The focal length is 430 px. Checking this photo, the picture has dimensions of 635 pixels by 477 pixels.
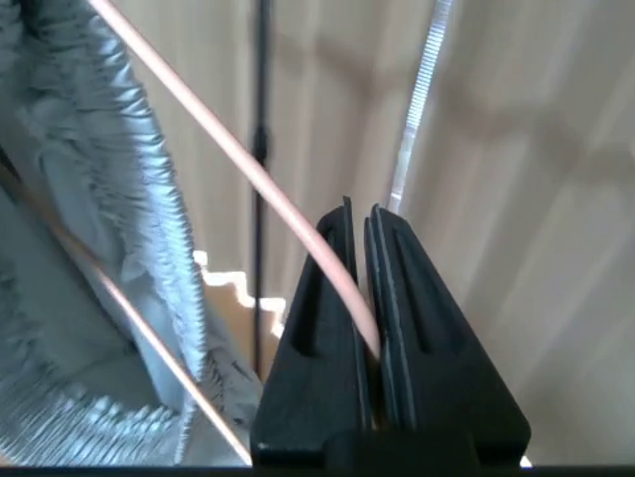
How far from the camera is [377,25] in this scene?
0.651 metres

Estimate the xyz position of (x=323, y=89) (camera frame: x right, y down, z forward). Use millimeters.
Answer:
(12, -269, 783)

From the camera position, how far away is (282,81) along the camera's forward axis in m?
0.821

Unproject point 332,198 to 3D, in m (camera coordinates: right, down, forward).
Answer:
(0.034, -0.085, 0.916)

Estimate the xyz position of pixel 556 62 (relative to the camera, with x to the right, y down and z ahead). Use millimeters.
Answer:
(321, -236, 567)

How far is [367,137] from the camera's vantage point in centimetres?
77.8

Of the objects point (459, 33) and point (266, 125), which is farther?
point (266, 125)

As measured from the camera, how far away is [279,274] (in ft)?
3.979

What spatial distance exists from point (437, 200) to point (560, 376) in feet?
1.481

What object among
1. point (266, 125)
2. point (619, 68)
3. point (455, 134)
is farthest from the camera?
point (266, 125)

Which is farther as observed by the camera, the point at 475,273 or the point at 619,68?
the point at 475,273

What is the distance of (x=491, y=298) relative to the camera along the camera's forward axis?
2.721 feet

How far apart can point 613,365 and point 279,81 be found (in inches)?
32.00

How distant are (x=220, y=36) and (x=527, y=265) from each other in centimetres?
70.7

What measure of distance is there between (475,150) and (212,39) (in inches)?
21.08

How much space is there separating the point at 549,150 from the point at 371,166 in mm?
306

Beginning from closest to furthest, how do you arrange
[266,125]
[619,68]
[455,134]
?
1. [619,68]
2. [455,134]
3. [266,125]

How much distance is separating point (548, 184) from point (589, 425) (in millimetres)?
580

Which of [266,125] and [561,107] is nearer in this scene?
[561,107]

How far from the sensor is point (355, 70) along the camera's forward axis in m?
0.713

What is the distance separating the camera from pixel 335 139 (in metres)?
0.815

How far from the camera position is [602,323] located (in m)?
0.736

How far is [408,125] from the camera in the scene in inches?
28.88
